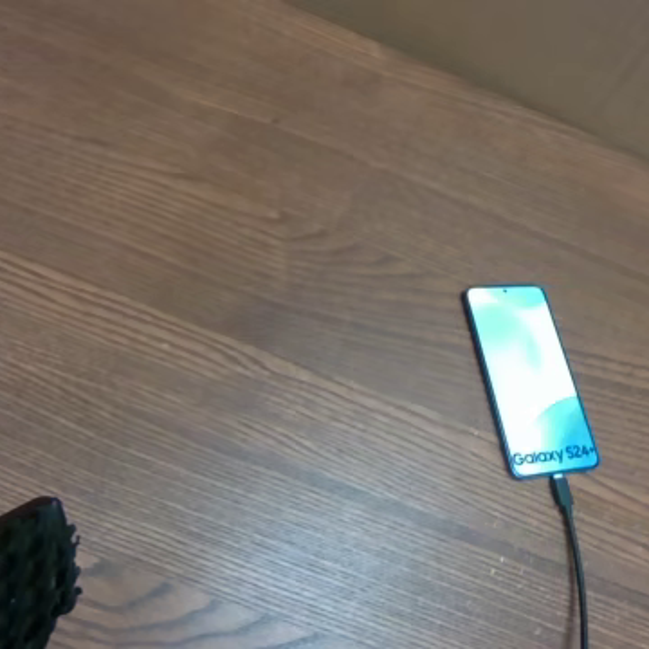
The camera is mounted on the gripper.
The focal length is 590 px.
The gap between the jaw tips and the phone is about 38.3 cm.
